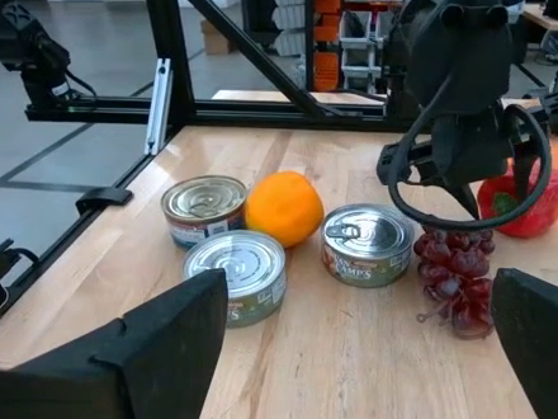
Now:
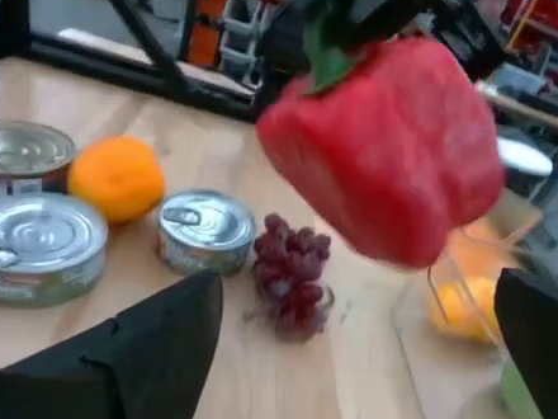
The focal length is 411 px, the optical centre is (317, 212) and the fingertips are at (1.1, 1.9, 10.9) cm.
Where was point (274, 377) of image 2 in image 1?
[459, 374]
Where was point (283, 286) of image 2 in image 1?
[452, 284]
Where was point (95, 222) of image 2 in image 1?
[273, 249]
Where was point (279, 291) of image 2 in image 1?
[449, 289]
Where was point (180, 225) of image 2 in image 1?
[343, 240]
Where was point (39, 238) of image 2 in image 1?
[235, 268]
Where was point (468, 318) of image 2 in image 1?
out of view
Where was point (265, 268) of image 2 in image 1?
[431, 269]
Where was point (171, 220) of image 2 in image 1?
[334, 236]
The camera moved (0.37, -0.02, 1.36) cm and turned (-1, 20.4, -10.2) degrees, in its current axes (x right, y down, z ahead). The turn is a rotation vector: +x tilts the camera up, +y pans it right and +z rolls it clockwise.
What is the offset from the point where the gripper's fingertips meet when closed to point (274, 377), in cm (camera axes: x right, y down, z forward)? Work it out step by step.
Match in image 1: (459, 374)
Lens distortion: small
Corrected for the turn = (459, 374) rotated by (1, -20.4, 10.2) degrees = (279, 368)
Parallax in y = 368 - 377 = -9 px, too small to triangulate
Depth ≈ 29.1 cm
Right of the camera = (x - centre x) × depth / focal length = (274 - 317) × 29.1 / 411 = -3.0 cm
Down from the camera = (y - centre y) × depth / focal length = (377 - 212) × 29.1 / 411 = 11.7 cm
From the fingertips = (right, down, depth) - fingertips = (-3.0, 11.7, 29.1) - (1.1, 1.9, 10.9) = (-4.1, 9.8, 18.2) cm
Is that point where the fingertips would close? no
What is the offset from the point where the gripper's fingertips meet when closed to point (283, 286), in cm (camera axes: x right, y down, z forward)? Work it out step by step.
Match in image 1: (452, 284)
Lens distortion: small
Corrected for the turn = (452, 284) rotated by (1, -20.4, 10.2) degrees = (288, 283)
Parallax in x = 288 - 283 = 5 px, too small to triangulate
Depth ≈ 32.1 cm
Right of the camera = (x - centre x) × depth / focal length = (283 - 317) × 32.1 / 411 = -2.7 cm
Down from the camera = (y - centre y) × depth / focal length = (286 - 212) × 32.1 / 411 = 5.8 cm
From the fingertips = (right, down, depth) - fingertips = (-2.7, 5.8, 32.1) - (1.1, 1.9, 10.9) = (-3.8, 3.9, 21.2) cm
Is that point where the fingertips would close? no
